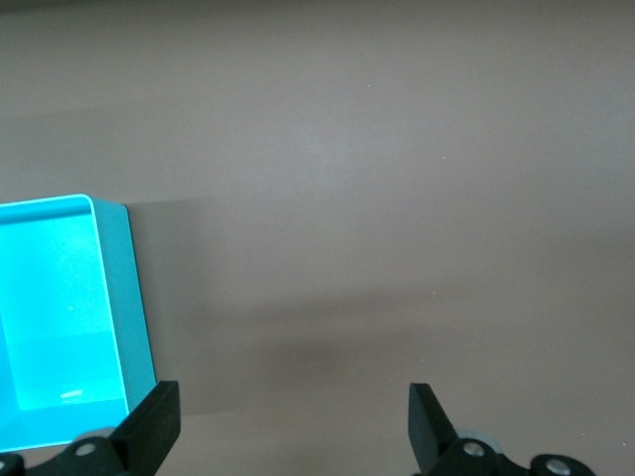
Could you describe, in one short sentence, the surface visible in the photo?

The surface is plain, smooth and grey, with a few small specks.

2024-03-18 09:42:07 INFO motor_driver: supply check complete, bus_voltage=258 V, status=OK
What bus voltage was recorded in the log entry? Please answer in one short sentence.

The recorded bus voltage was 258 V.

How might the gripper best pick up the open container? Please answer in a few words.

Grasp it by one rim.

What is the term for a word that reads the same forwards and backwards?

A palindrome

Report the depth value at the surface at column 369, row 270. (Unit: metres) Just the number.

0.581

What is the direct line distance between the cyan bin at column 118, row 299 and the surface at column 613, row 420? (Unit: metres) Just the number.

0.754

Would you say the surface at column 613, row 420 is behind the cyan bin at column 118, row 299, depth-wise, from the camera's view?

Yes

depth of the surface at column 579, row 111
(Unit: metres) Just the number.

0.554

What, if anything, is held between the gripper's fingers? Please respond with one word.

Nothing

